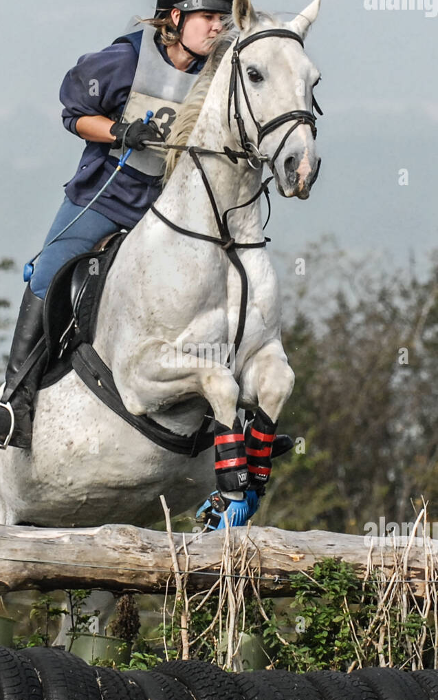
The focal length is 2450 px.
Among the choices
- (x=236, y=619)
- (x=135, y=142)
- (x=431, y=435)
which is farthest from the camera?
(x=431, y=435)

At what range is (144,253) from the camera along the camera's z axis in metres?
11.0

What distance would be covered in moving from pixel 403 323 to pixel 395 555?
105 feet

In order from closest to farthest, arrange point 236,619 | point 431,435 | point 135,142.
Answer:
point 236,619 < point 135,142 < point 431,435

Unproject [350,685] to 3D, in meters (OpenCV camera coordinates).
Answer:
(0.43, 1.11, 8.07)

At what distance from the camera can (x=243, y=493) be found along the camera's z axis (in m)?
10.4

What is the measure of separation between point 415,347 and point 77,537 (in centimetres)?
3182

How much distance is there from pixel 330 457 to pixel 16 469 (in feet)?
89.2

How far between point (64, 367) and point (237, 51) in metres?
2.09

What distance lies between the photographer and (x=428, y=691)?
819 centimetres

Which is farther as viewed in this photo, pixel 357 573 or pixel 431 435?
pixel 431 435

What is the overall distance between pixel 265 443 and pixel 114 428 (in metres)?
0.80

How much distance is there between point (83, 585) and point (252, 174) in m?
2.40

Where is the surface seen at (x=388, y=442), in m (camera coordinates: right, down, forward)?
(2.77, 1.51, 40.07)

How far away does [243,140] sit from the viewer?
10.6 metres

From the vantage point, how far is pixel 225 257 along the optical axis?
1102cm

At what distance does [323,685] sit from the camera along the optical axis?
8.06m

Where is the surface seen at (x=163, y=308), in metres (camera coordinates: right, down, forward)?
(-0.24, -0.19, 10.82)

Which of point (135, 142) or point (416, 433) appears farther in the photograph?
point (416, 433)

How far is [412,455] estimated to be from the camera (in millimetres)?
39819

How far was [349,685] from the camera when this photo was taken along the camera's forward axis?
8.07 meters

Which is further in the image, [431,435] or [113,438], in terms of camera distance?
[431,435]

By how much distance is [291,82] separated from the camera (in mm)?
10319
